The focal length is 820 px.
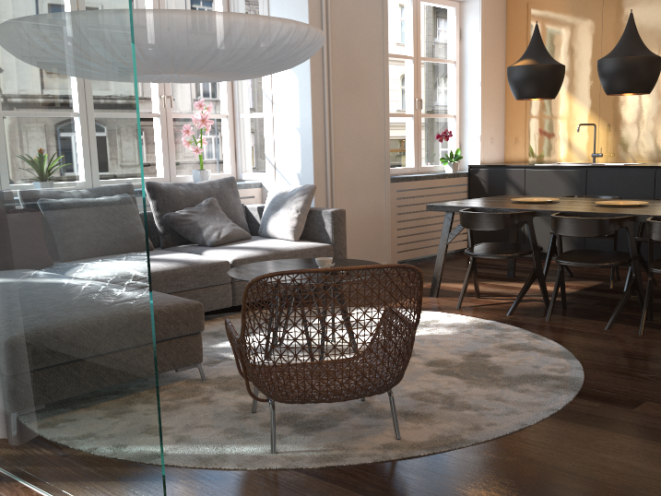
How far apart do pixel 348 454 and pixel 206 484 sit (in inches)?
20.9

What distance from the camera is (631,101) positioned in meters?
7.59

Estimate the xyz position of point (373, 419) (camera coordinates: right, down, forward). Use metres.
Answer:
(0.18, 0.71, 3.33)

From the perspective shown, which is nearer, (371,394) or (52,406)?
(52,406)

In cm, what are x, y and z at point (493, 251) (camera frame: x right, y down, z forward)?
(110, 2, 546)

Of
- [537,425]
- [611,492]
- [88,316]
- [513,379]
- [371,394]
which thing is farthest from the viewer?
[513,379]

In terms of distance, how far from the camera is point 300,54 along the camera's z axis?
375 cm

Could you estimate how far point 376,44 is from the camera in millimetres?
7024

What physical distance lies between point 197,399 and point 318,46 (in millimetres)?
1710

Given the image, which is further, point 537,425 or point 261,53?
point 261,53

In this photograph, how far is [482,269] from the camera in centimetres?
716

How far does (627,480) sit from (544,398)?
0.88 metres

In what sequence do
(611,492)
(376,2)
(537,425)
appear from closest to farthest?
(611,492) < (537,425) < (376,2)

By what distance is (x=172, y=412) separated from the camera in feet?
11.5

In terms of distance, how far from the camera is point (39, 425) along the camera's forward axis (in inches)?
106

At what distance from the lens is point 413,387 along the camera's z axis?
3.76 m

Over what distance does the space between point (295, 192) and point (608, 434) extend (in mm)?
3473

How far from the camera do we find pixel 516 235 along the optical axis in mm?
6603

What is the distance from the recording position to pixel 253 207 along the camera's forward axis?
258 inches

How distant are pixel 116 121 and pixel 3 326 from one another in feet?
3.35

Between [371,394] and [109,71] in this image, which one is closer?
[109,71]

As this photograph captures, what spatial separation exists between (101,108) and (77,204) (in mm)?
306

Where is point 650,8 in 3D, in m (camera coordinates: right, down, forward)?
(2.90, -2.17, 7.39)
